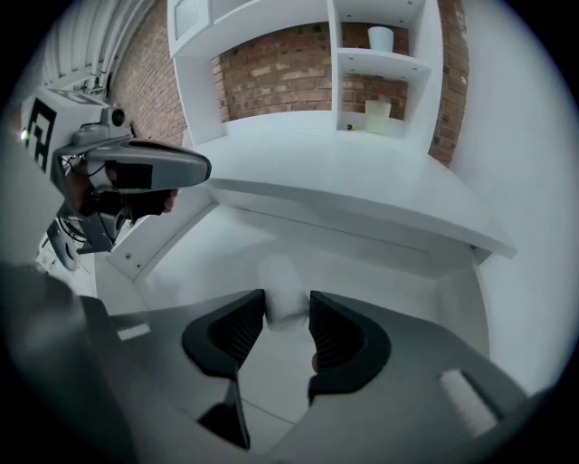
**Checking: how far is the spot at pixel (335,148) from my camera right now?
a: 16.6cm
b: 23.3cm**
b

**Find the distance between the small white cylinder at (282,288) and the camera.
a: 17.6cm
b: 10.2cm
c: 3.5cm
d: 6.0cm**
b

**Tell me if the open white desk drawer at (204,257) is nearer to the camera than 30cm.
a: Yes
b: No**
a

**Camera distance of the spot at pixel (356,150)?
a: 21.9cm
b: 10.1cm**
a

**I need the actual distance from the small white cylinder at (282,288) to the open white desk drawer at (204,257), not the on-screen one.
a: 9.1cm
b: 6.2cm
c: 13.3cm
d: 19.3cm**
d

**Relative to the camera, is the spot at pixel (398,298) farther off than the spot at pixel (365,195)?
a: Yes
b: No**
a

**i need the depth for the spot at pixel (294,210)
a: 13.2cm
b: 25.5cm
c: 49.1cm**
b

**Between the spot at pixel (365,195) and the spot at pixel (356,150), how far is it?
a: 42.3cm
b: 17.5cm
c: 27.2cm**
b

